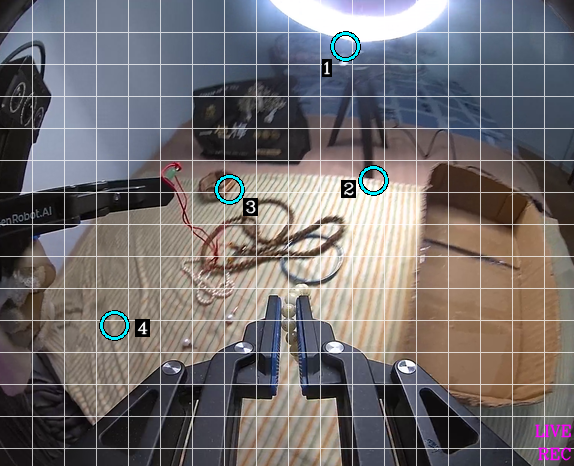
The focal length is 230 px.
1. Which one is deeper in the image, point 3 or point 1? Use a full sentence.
Of point 1 and point 3, the one with the larger depth is point 3.
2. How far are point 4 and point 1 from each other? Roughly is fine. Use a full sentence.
The distance of point 4 from point 1 is about 51cm.
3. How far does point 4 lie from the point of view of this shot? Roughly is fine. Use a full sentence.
In camera coordinates, point 4 has a depth of 23cm.
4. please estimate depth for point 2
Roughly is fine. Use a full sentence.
Seen from the camera, point 2 lies at a depth of 32cm.
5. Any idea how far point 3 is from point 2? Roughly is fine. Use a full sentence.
Point 3 and point 2 are 22cm apart.
